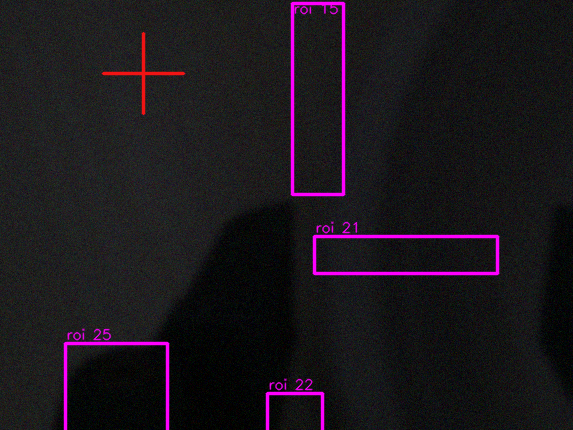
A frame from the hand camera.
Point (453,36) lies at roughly 0.09 metres from the camera.
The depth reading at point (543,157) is 0.12 metres.
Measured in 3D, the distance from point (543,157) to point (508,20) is 0.03 metres.
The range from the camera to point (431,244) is 0.09 metres.
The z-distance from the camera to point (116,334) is 0.13 metres.
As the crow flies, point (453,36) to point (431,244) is 0.03 metres.
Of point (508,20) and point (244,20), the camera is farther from point (244,20).
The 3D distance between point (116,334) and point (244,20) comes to 0.07 metres.
